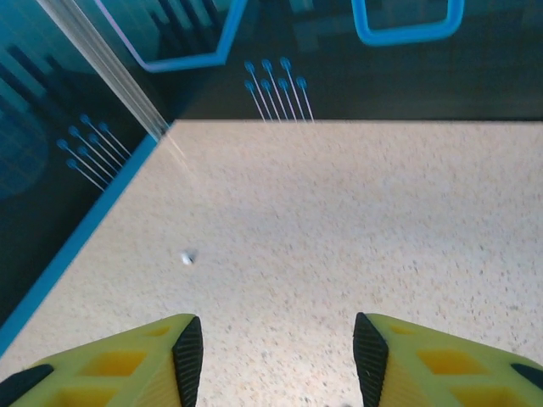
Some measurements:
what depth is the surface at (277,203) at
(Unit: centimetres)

55.0 cm

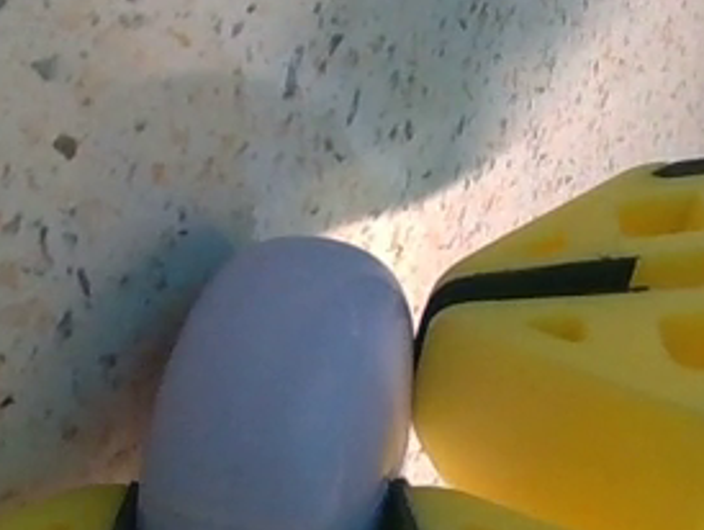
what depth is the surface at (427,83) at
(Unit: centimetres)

14.2 cm

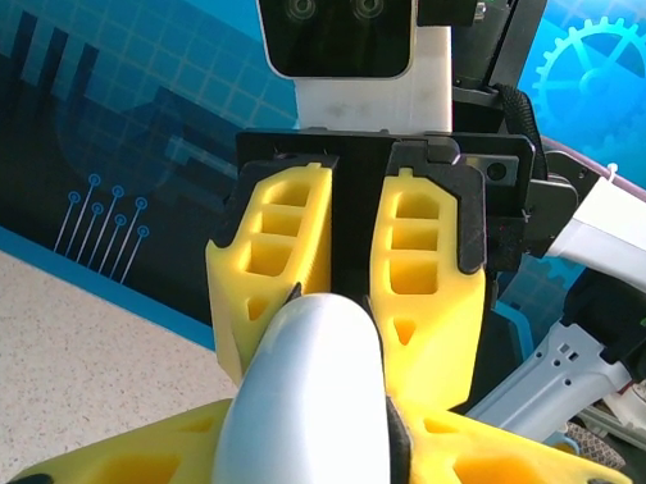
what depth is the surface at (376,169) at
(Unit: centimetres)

15.6 cm

